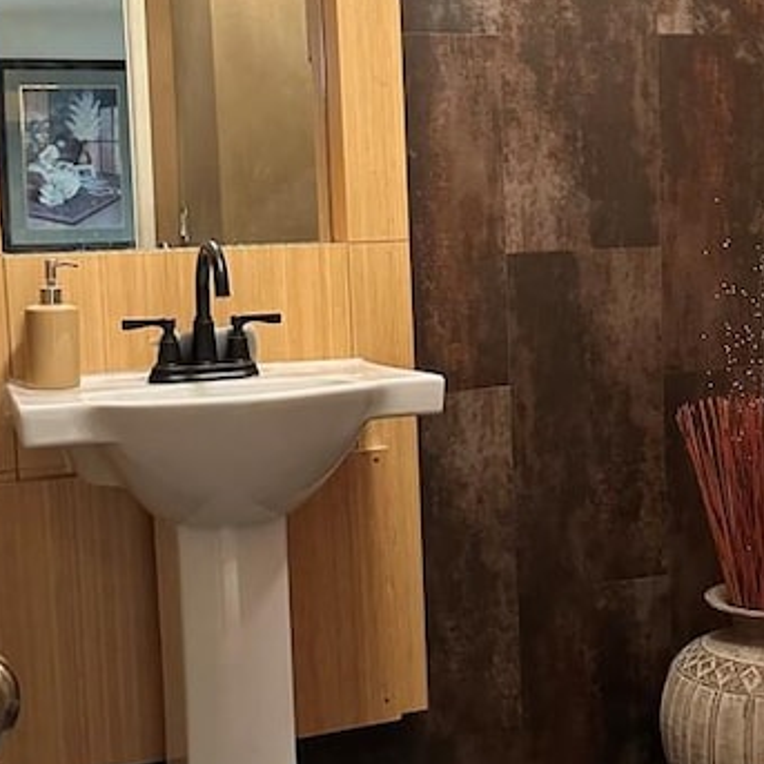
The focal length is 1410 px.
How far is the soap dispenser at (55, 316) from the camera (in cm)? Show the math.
Edge pixels: (49, 259), (52, 390)
True size: about 18.9 cm
Size in pixels = sqrt((52 - 49)^2 + (390 - 259)^2) = 131 px
Distance from the camera = focal length * true size / size in pixels = 1410 * 18.9 / 131 = 203.4 cm
